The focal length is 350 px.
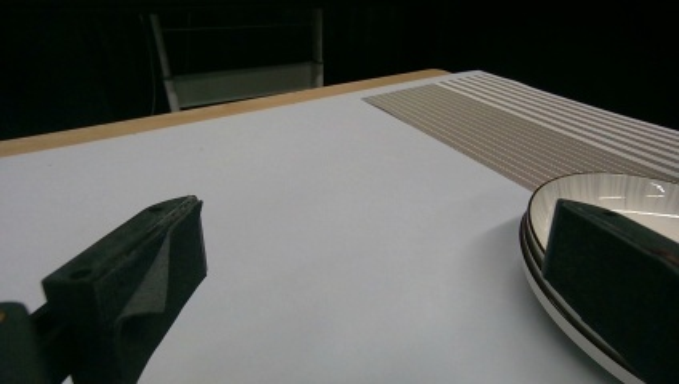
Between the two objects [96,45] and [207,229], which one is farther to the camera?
[96,45]

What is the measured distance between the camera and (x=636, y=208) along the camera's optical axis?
10.31 inches

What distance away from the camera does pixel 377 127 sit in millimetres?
431

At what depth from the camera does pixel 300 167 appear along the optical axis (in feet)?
1.139

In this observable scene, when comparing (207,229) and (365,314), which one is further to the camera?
(207,229)

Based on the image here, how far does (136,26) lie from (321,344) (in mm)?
1645

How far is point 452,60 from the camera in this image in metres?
1.157

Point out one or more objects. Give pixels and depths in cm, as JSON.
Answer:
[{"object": "plate", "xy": [609, 196], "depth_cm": 26.4}]

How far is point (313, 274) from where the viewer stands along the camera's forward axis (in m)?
0.232

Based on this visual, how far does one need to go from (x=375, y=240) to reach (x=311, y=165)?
0.123 meters

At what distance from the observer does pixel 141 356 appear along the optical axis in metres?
0.063

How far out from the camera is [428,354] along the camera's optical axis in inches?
7.36

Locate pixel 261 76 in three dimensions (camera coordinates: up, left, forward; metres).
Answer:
(0.583, 0.390, 1.734)

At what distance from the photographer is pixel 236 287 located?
220 millimetres

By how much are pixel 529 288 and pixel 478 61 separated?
0.979m

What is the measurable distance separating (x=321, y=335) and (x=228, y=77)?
5.513 ft

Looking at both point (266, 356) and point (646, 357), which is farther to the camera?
point (266, 356)

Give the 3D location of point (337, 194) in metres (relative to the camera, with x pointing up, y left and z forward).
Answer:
(-0.002, 0.002, 0.311)
